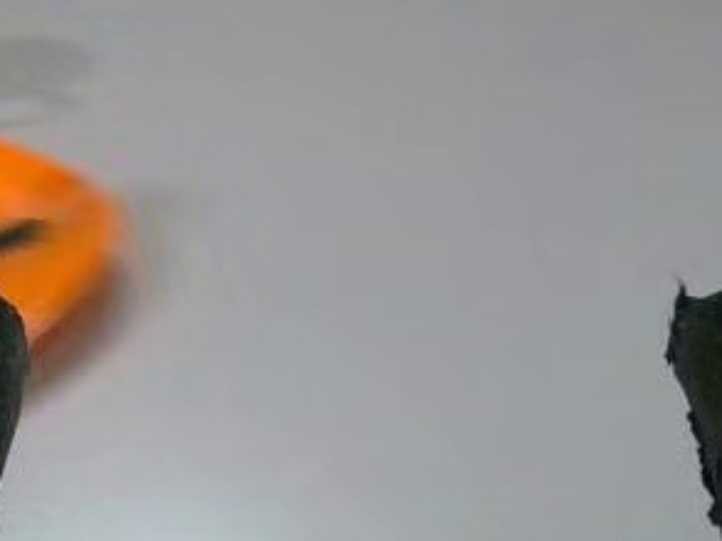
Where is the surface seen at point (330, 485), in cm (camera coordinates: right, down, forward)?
(-0.8, 5.3, 25.1)

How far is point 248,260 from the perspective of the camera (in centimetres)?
33.3

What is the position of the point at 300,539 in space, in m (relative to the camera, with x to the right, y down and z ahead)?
(-0.015, 0.063, 0.236)

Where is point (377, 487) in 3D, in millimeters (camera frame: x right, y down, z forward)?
(3, 54, 251)

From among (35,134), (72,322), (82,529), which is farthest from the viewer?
(35,134)

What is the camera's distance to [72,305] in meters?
0.303

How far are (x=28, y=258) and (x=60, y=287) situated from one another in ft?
0.087

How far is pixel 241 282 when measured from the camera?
32.1cm

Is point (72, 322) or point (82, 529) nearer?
point (82, 529)

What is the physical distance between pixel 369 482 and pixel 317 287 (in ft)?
0.279

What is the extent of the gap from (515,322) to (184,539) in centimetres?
12.5

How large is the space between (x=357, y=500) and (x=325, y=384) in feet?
0.142

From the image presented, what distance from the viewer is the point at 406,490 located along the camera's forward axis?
0.821ft

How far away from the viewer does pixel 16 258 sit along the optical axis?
31.6 centimetres

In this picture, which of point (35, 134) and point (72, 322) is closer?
point (72, 322)

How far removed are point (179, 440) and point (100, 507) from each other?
28 mm

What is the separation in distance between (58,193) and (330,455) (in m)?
0.150

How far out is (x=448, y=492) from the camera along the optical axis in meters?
0.250

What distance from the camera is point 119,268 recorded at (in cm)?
32.3

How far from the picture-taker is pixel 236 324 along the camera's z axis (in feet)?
0.992

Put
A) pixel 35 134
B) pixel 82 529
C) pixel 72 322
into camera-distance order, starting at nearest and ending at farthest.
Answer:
1. pixel 82 529
2. pixel 72 322
3. pixel 35 134

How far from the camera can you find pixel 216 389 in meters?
0.279

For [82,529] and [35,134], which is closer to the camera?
[82,529]
